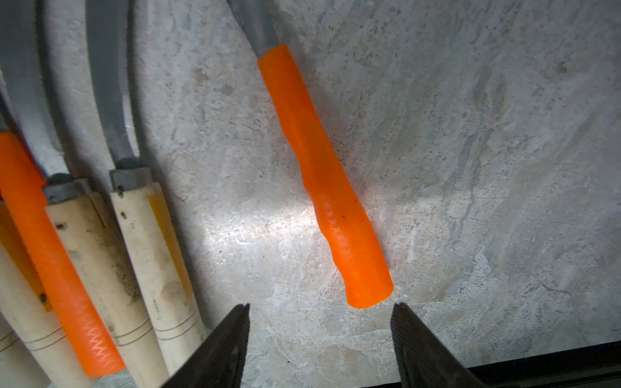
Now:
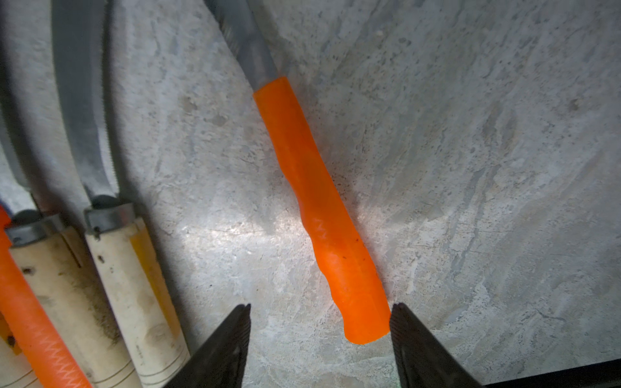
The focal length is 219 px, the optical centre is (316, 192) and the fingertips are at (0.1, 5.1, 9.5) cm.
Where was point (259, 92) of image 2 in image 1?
[262, 58]
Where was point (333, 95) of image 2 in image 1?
[330, 63]
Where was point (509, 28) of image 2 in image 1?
out of view
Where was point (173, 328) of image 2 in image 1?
[186, 287]
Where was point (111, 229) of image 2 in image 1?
[132, 188]
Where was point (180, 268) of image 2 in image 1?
[193, 234]
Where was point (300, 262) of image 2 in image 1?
[303, 229]
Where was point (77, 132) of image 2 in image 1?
[104, 100]
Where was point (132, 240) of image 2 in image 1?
[150, 199]
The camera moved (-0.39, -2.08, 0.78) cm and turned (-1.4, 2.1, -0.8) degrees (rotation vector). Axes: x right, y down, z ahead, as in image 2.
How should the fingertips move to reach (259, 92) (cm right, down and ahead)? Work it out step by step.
In image 1: (262, 58)
Lens distortion: small, but non-square pixels can throw off triangulation
Depth ≈ 8.8 cm
Right of the camera ≈ -2.3 cm
Down from the camera ≈ -3.7 cm
Offset = (right, down, depth) - fingertips = (-2.3, -3.7, 8.8) - (0.1, 5.1, 9.5) = (-2.4, -8.8, -0.7) cm
Between the fingers? no
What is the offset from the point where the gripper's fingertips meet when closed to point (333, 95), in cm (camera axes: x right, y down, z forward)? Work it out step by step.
In image 1: (330, 63)
Lens distortion: small, but non-square pixels can throw off triangulation
Depth ≈ 9.8 cm
Right of the camera ≈ 0.8 cm
Down from the camera ≈ -4.1 cm
Offset = (right, down, depth) - fingertips = (0.8, -4.1, 9.8) - (0.1, 5.1, 9.5) = (0.7, -9.2, 0.3) cm
Between the fingers? no
